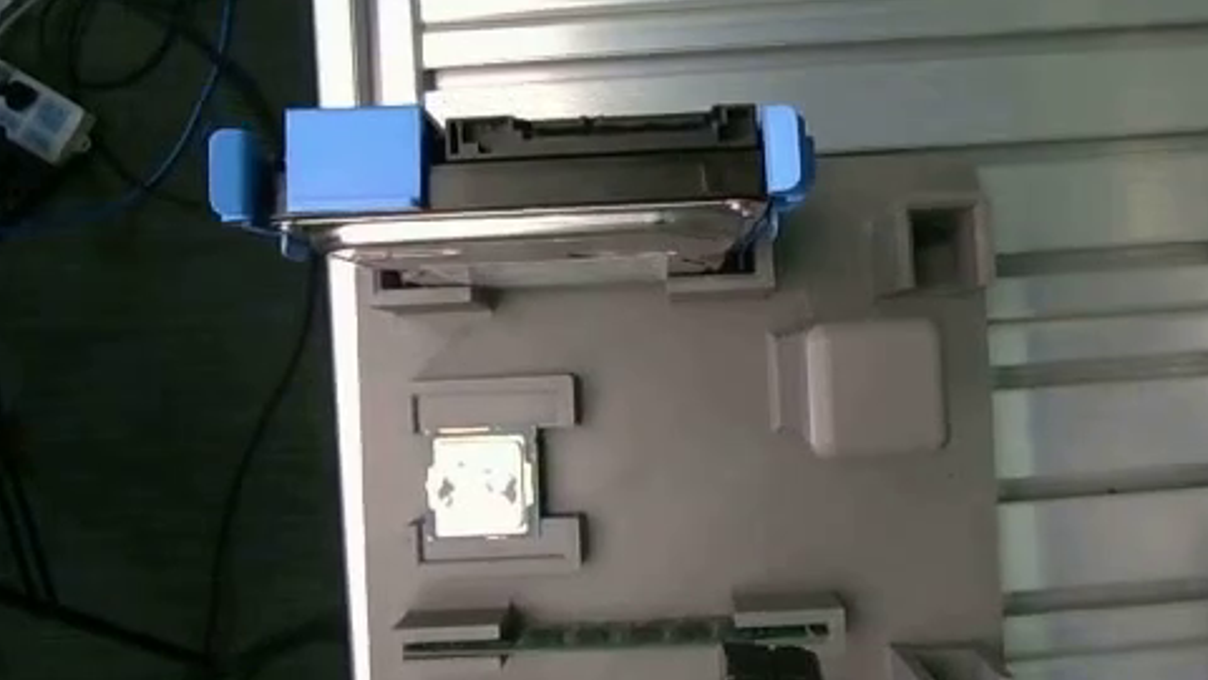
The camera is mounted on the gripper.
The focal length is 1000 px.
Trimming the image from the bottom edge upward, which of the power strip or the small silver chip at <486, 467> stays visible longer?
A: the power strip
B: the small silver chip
A
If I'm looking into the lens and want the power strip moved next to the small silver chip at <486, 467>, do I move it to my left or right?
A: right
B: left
B
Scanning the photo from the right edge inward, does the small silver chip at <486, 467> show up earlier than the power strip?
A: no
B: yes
B
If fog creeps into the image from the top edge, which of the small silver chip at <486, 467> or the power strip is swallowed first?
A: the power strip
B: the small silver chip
A
